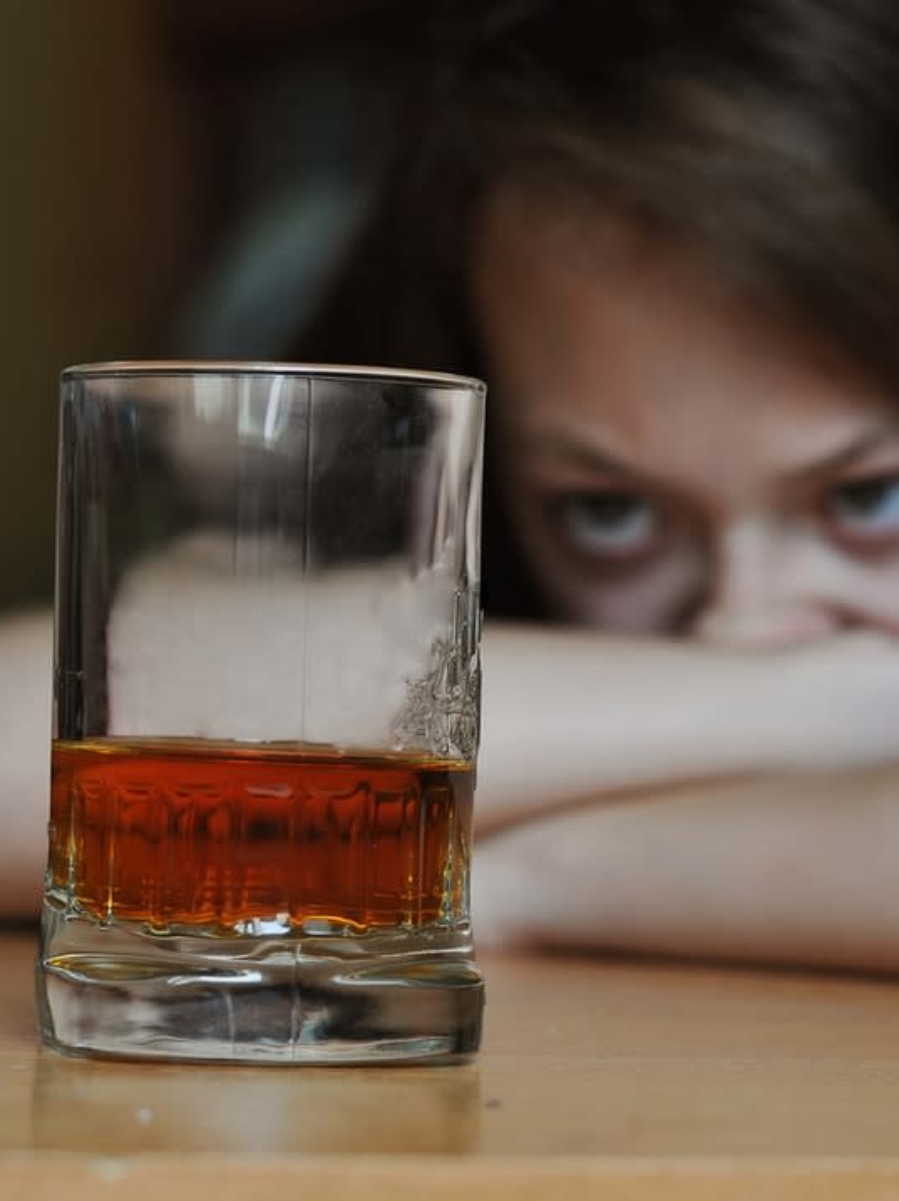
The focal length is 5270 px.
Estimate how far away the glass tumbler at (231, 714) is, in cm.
79.8
